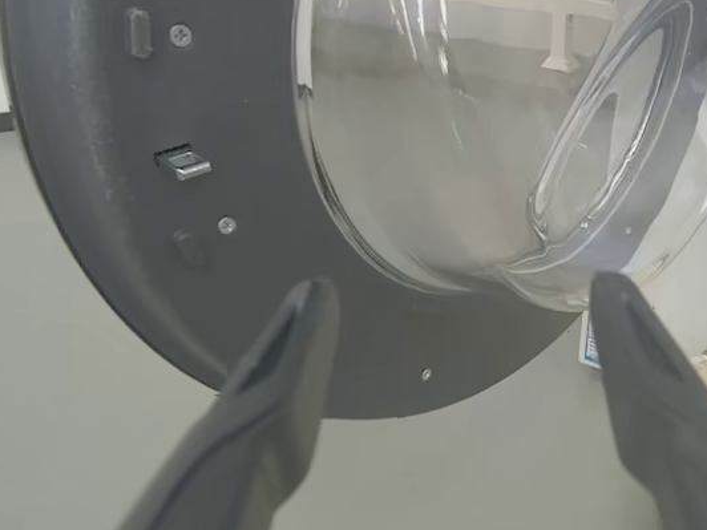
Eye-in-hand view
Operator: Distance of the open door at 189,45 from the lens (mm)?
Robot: 236 mm
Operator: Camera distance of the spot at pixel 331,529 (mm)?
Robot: 634 mm
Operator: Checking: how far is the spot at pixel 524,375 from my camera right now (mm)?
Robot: 743 mm
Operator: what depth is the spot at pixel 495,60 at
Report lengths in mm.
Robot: 272 mm
